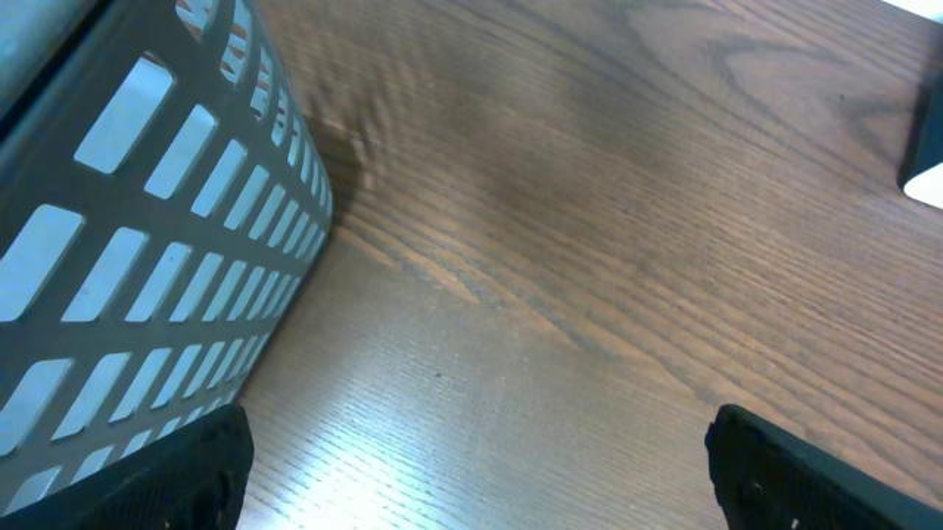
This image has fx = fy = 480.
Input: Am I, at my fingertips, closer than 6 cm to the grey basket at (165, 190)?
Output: no
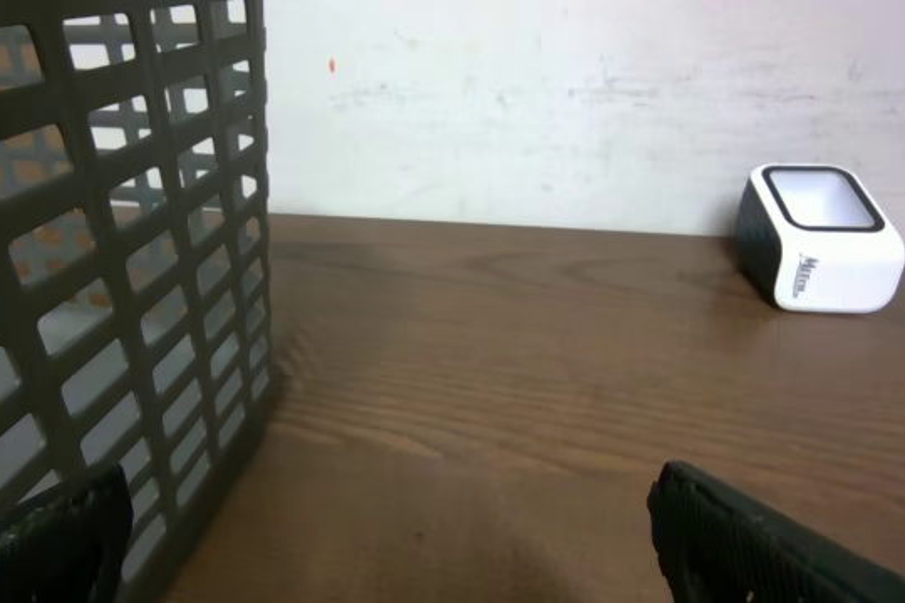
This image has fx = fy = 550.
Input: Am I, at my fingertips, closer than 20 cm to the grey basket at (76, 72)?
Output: yes
